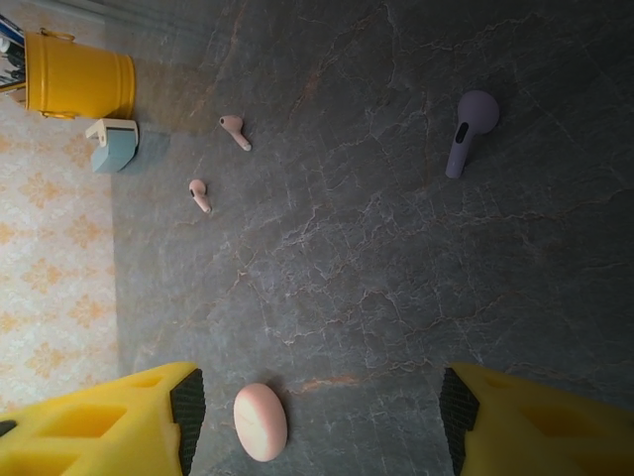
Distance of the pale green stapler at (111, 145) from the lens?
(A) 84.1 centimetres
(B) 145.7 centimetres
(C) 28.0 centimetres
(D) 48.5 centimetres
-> D
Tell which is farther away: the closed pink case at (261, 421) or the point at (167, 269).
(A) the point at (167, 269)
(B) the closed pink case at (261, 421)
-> A
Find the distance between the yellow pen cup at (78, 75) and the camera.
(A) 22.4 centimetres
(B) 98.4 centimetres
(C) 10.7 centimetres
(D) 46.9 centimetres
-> D
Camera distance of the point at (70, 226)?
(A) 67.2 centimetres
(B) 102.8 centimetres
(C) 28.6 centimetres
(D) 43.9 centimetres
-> A
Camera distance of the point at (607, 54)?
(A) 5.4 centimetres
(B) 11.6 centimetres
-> B
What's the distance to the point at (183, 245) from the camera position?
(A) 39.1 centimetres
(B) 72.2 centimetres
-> A
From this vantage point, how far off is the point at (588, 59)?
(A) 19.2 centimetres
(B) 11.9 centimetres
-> B
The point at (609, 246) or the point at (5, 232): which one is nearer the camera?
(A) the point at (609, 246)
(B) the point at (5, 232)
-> A
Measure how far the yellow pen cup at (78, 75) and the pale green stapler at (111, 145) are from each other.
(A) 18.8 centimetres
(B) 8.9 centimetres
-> B
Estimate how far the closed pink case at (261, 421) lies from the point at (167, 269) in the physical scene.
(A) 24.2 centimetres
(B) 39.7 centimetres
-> A
